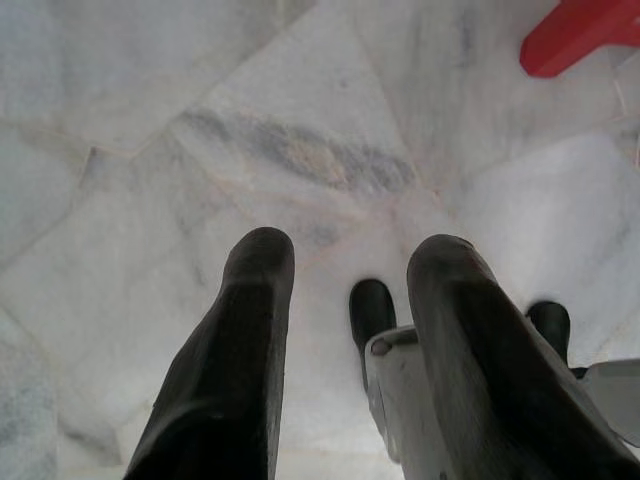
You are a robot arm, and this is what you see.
Q: Guess how far point column 363, row 66 is from the lens.
A: 65.5 centimeters
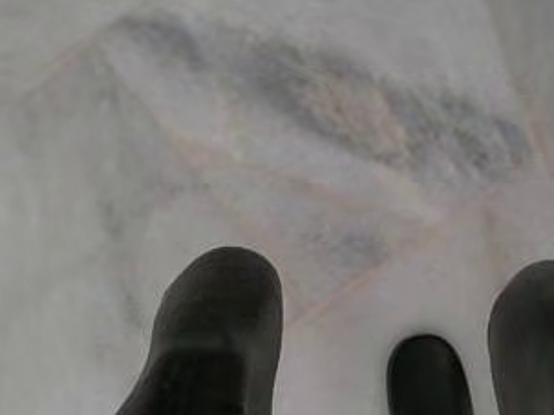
Q: Guess how far point column 373, row 44 is from the lens.
A: 66.9 centimeters
